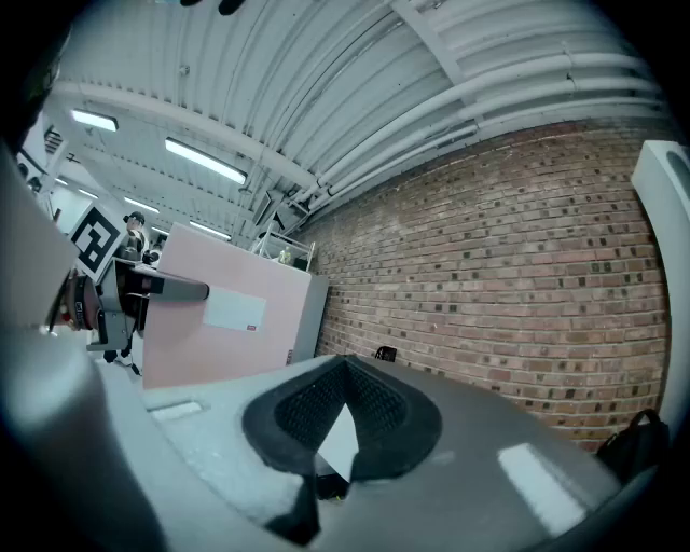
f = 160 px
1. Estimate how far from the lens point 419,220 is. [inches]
43 in
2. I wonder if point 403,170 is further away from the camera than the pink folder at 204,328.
Yes
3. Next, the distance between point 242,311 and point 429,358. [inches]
36 in
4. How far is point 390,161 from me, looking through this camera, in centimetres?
127 cm
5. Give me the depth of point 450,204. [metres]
0.94 m
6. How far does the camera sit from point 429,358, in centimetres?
77 cm
